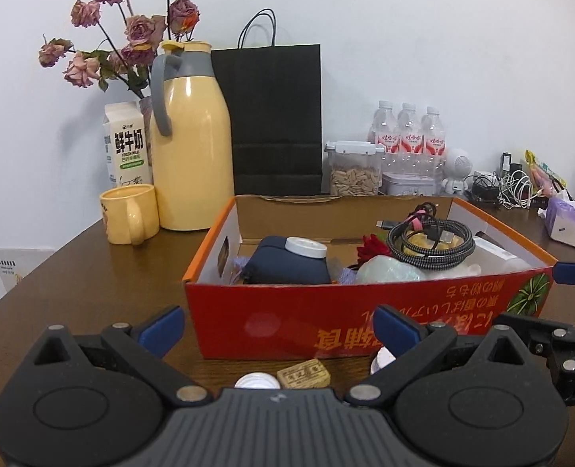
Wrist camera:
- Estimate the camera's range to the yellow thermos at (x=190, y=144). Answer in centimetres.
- 42.0 cm
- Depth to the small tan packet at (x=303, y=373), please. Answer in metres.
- 0.185 m
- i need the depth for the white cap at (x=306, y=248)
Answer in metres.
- 0.270 m
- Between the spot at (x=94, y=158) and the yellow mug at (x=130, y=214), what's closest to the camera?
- the yellow mug at (x=130, y=214)
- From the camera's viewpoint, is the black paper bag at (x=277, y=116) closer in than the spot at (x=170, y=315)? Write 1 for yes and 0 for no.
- 0
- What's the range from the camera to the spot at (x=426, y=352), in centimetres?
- 7.6 cm
